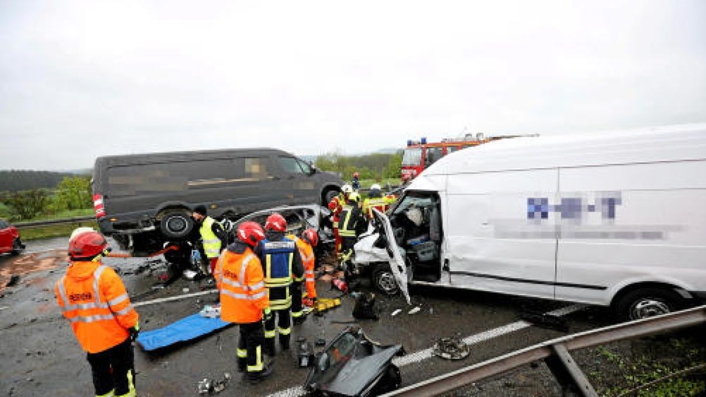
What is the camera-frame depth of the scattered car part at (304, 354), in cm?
383.1
